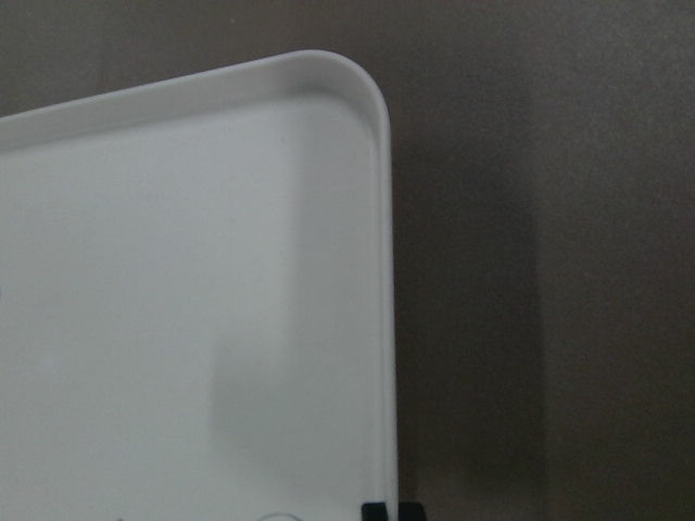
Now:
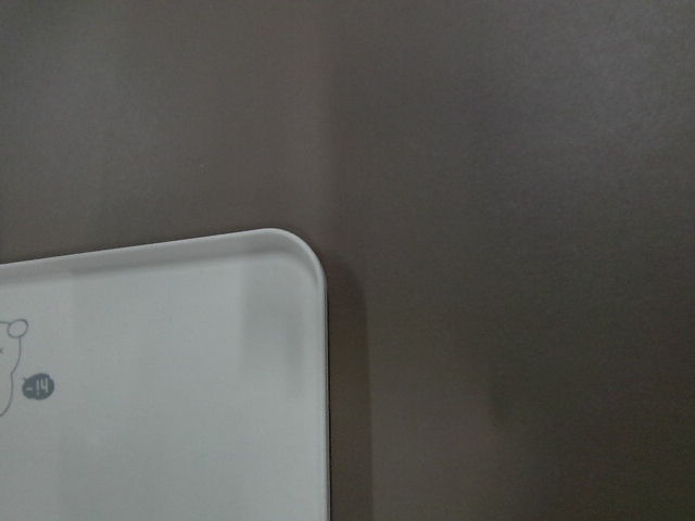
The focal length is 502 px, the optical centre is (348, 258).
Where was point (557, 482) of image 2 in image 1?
out of view
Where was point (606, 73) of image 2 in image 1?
out of view
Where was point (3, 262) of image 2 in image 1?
out of view
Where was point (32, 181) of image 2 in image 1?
[15, 46]
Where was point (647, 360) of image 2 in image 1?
out of view
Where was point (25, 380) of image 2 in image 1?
out of view
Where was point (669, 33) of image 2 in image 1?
out of view
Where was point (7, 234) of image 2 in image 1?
out of view
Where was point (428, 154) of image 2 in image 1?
out of view
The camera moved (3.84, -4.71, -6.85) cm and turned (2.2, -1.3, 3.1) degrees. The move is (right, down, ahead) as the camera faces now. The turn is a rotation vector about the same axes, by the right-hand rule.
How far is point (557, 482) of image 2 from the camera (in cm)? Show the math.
In image 1: out of view, so can't triangulate
Estimated depth ≈ 21.4 cm
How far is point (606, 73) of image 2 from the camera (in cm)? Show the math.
In image 1: out of view, so can't triangulate
Estimated depth ≈ 23.8 cm
